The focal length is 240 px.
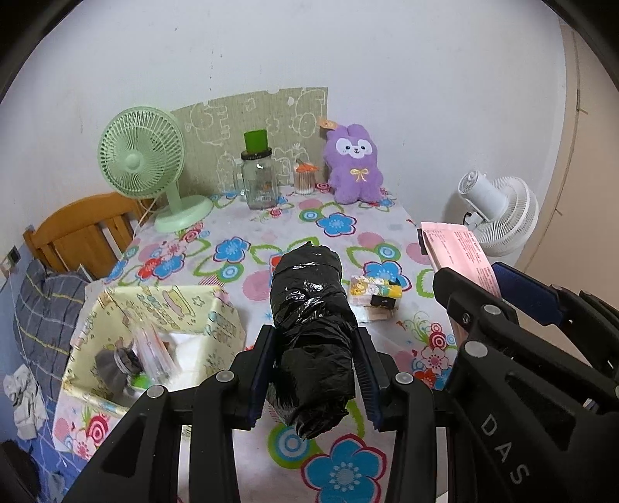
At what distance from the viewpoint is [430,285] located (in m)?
0.359

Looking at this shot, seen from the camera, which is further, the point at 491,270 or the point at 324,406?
the point at 491,270

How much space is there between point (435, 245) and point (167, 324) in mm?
315

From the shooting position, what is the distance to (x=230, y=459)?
0.148ft

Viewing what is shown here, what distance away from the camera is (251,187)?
0.515m

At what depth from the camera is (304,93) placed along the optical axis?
492 mm

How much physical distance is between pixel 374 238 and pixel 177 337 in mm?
386

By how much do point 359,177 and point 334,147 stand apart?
10.2 cm

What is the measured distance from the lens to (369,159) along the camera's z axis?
528 mm

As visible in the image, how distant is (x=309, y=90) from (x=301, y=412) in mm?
660

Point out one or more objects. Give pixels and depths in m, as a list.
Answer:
- small colourful tissue pack (373, 290): 0.308 m
- purple plush bunny (354, 166): 0.523 m
- small cotton-swab pot (304, 178): 0.579 m
- green desk fan (143, 159): 0.344 m
- flowered table (240, 248): 0.448 m
- black plastic-wrapped roll (312, 325): 0.100 m

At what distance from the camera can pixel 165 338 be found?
10.93 inches

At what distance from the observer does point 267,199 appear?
543 millimetres

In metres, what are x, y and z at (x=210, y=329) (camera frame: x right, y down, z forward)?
(-0.094, 0.055, 0.201)

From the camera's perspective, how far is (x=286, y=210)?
547mm

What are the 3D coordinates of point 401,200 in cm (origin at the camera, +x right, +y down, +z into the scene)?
(29.9, -23.5, 73.6)

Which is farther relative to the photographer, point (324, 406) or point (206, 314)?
point (206, 314)

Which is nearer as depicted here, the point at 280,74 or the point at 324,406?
the point at 324,406
